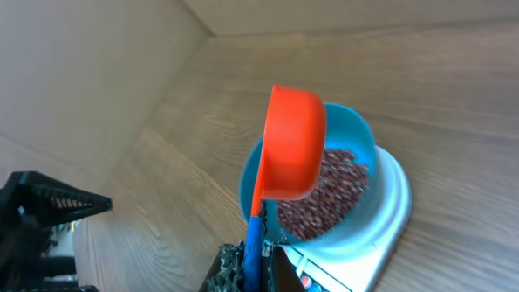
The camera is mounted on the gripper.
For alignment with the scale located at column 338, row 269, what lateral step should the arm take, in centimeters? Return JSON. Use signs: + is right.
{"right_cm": 8.3}
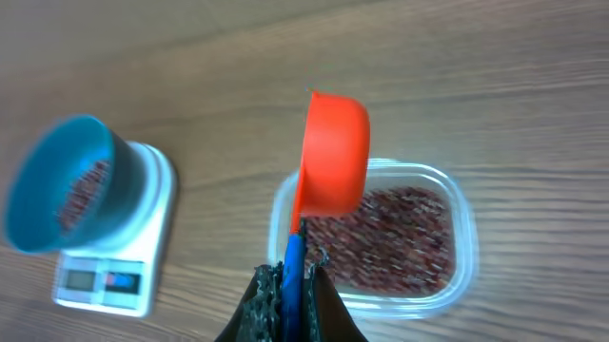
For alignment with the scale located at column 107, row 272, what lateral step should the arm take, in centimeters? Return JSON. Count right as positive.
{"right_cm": -24.8}
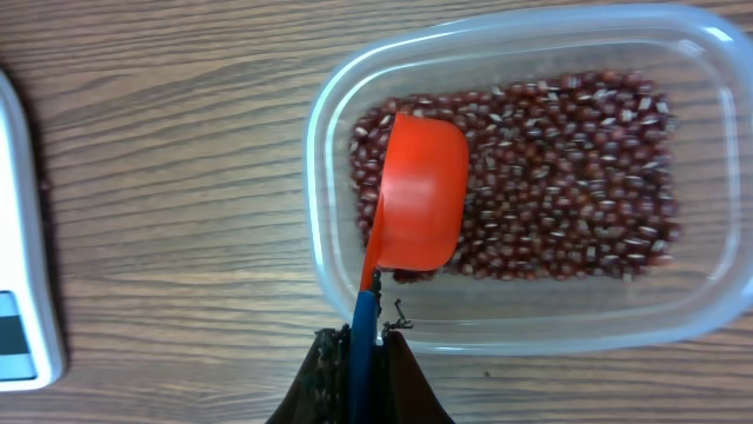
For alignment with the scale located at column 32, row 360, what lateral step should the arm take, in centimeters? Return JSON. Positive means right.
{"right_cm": -19.9}
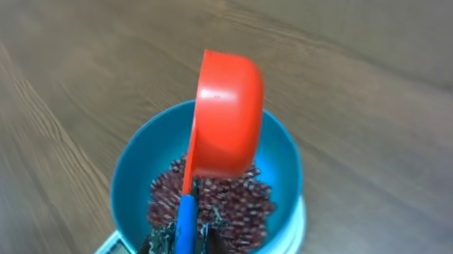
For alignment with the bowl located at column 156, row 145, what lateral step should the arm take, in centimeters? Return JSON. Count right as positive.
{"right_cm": -4.2}
